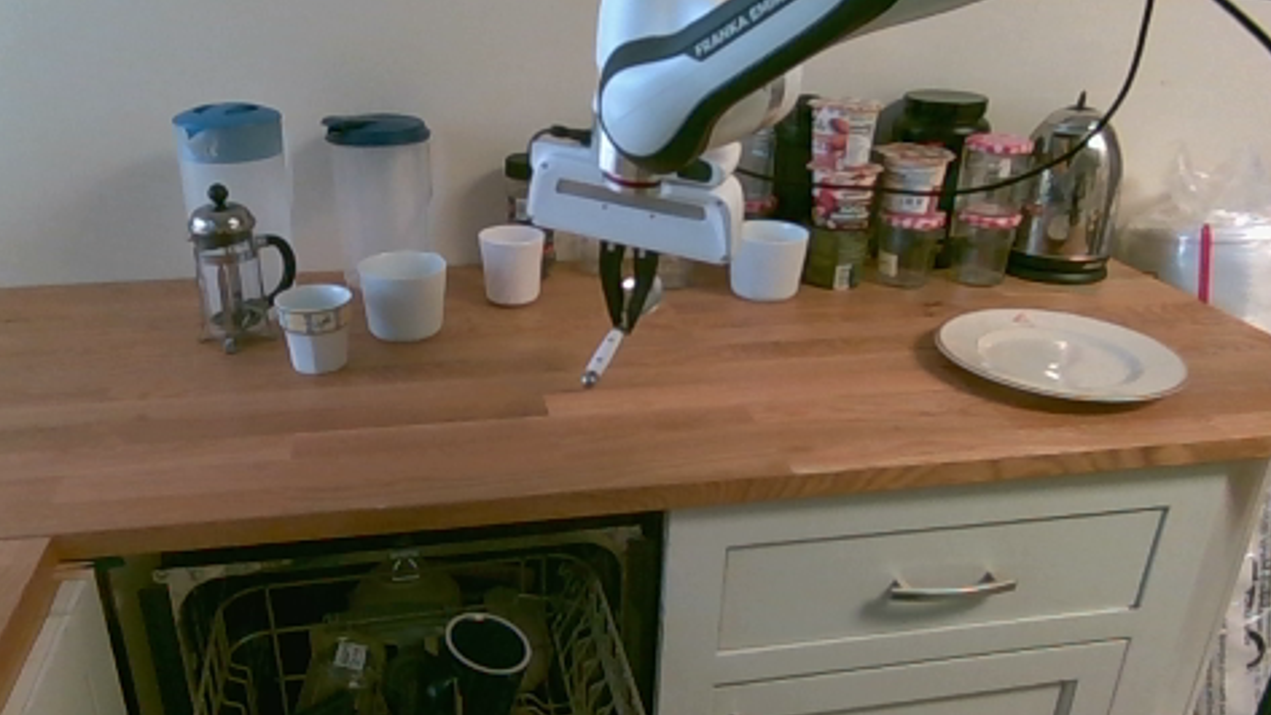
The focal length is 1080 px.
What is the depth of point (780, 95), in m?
0.817
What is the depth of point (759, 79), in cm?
71.0
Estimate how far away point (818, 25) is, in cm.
67.3
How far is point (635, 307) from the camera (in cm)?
101.9
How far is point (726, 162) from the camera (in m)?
0.906
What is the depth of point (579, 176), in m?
0.959
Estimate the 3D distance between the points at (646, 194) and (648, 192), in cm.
1.2
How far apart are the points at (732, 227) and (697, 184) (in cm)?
5.2
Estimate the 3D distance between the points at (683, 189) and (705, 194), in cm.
1.9
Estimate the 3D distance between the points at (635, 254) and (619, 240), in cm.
2.1
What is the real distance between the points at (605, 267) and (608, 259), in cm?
0.9
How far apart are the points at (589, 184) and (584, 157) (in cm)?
2.4
